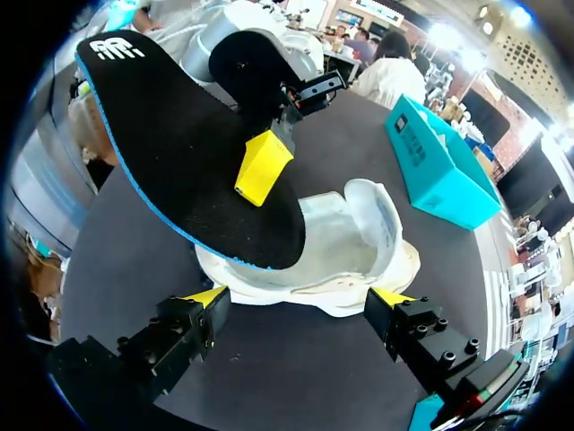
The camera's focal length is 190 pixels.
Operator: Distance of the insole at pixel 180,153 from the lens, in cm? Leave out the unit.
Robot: 7.1
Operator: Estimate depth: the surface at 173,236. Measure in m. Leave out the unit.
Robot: 0.220
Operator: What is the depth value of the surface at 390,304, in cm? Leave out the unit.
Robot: 7.8
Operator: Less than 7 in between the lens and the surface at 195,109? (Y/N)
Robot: Y
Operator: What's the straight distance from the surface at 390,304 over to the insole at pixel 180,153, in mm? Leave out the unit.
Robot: 123
